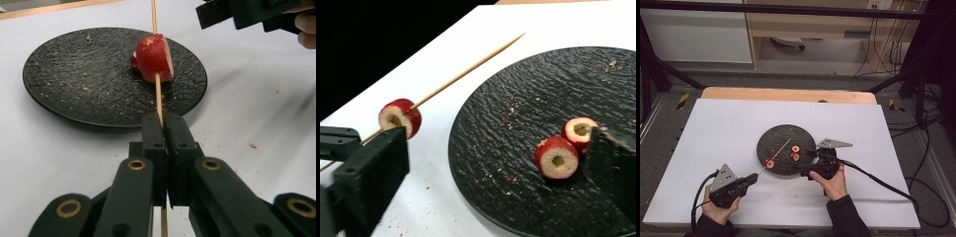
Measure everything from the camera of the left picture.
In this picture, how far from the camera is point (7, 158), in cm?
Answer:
16.7 cm
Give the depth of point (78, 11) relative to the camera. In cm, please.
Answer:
40.9 cm
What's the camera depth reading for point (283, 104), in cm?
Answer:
28.1 cm
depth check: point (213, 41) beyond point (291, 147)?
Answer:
Yes
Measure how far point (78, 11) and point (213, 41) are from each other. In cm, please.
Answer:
26.5 cm
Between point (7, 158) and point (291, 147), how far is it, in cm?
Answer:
26.7 cm
